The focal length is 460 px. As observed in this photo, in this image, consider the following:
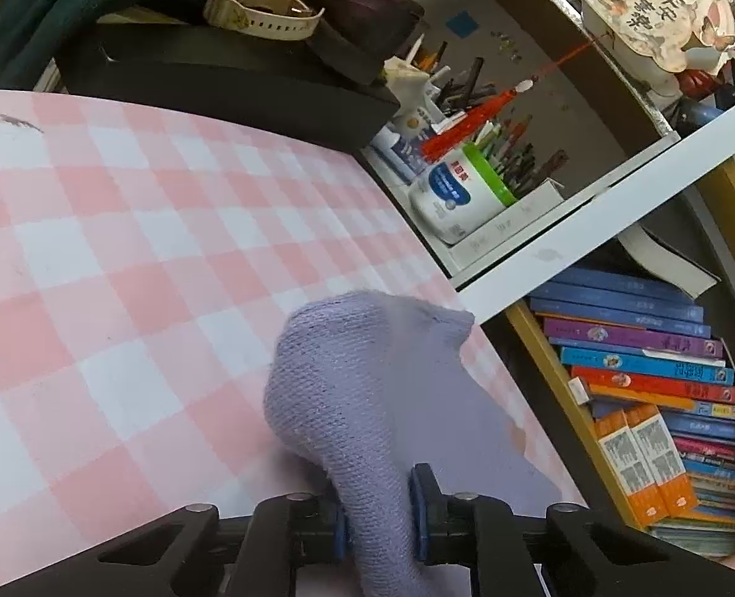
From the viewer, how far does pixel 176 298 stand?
0.505 ft

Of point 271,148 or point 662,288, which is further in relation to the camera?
point 662,288

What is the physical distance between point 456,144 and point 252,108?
0.23 m

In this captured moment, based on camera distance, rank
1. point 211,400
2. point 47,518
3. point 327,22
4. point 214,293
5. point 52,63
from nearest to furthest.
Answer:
point 47,518
point 211,400
point 214,293
point 52,63
point 327,22

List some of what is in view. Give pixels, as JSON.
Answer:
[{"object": "garment", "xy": [361, 394]}]

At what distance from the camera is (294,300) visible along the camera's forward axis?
21.6 centimetres

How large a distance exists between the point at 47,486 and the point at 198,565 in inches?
1.74

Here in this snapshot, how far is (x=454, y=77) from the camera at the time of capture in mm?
594

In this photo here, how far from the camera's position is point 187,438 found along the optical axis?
0.404 feet

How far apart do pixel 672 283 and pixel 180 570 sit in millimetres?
500

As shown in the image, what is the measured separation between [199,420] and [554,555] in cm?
10.6

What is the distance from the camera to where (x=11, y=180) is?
118 mm

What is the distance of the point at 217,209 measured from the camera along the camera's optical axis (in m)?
0.21

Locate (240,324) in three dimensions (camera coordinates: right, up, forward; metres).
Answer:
(-0.049, -0.009, 0.174)

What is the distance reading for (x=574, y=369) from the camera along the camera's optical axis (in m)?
0.50

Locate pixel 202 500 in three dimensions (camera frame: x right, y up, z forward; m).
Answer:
(-0.047, -0.054, 0.113)

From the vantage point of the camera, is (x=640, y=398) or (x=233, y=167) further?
(x=640, y=398)

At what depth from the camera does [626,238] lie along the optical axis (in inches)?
16.62
